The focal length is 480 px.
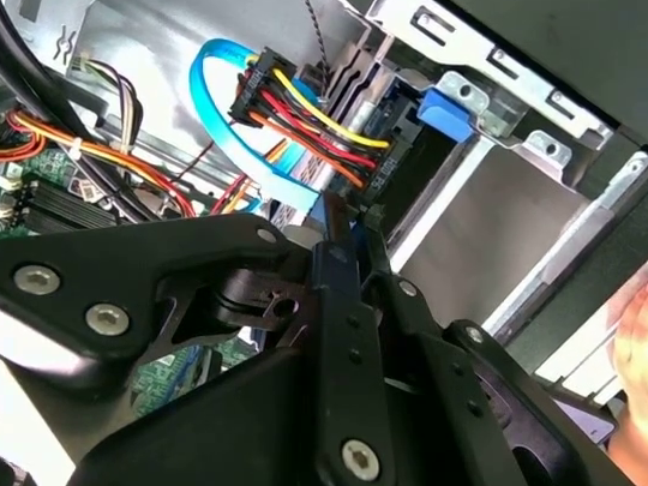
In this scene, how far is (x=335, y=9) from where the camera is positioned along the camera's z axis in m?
0.276

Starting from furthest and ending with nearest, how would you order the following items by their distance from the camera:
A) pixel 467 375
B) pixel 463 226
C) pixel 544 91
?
1. pixel 463 226
2. pixel 544 91
3. pixel 467 375

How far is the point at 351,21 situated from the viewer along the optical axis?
0.278 meters

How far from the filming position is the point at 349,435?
2.60 inches

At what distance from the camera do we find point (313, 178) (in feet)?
0.578

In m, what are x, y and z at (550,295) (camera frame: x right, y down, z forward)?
(0.078, 0.018, 0.166)

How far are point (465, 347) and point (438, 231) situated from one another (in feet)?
0.618

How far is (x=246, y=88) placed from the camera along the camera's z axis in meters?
0.151

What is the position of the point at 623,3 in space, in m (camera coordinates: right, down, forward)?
(0.077, -0.062, 0.125)

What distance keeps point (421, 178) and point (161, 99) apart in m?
0.201

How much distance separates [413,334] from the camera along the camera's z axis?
0.338 feet

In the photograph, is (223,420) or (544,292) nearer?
(223,420)

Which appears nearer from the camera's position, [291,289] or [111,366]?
[111,366]

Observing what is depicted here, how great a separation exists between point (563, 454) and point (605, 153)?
0.097m

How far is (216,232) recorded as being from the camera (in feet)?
0.334

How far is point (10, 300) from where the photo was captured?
6.3 cm

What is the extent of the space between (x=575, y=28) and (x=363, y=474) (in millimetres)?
125
